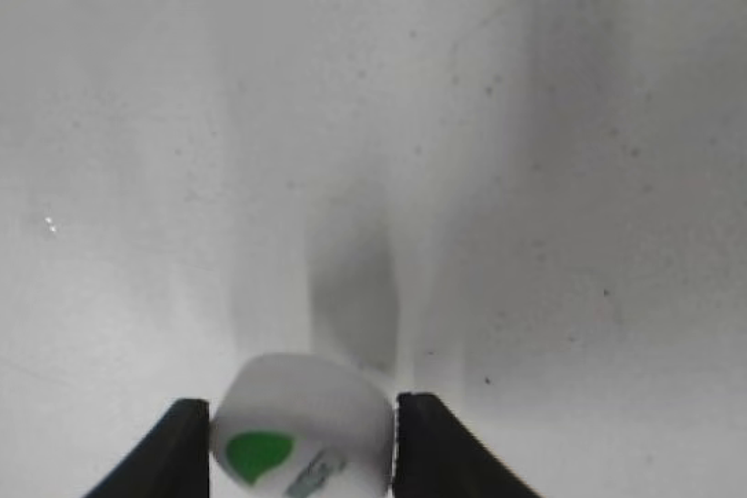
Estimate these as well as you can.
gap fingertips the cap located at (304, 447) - 16 millimeters
